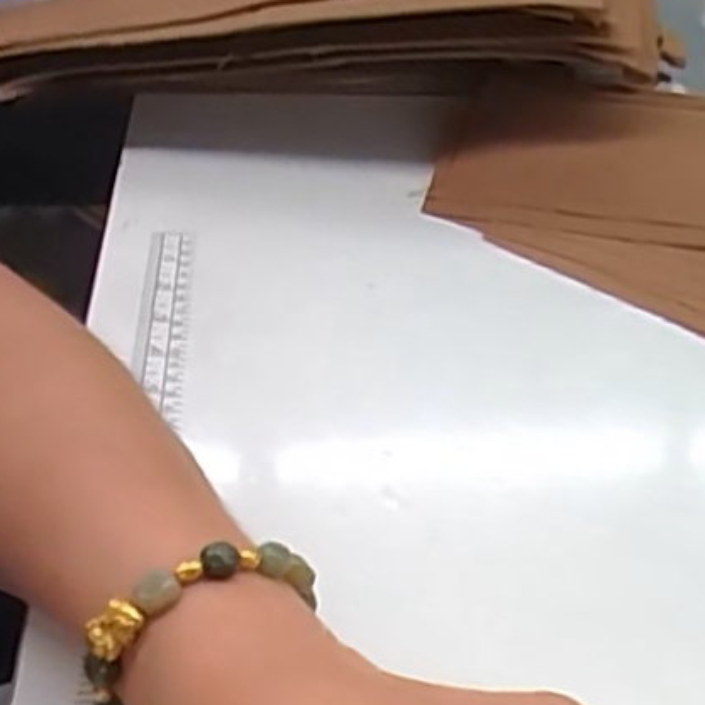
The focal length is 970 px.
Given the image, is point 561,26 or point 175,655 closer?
point 175,655

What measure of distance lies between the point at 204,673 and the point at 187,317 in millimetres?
242

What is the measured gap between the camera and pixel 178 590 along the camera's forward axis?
243mm

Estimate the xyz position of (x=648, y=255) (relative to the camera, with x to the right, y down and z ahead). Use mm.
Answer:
(150, -48, 501)

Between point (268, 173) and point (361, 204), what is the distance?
0.190ft

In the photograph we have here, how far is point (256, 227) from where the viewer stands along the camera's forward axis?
0.503 metres

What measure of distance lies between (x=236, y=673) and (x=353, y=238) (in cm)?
30.9

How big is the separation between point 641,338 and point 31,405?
277 mm

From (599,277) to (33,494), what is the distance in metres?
0.311

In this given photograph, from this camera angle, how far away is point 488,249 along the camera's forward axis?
50.5 cm

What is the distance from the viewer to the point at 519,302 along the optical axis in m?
0.461

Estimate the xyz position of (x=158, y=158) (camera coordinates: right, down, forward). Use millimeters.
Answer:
(-108, -105, 551)

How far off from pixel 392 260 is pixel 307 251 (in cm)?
4.2

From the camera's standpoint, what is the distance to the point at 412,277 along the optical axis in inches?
18.60

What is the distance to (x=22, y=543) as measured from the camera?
0.270 metres

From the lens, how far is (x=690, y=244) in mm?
502

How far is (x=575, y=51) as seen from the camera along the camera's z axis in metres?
0.530

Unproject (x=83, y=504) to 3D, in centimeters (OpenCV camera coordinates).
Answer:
(-7.6, 4.4, 27.1)

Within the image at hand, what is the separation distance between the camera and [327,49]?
0.534 metres
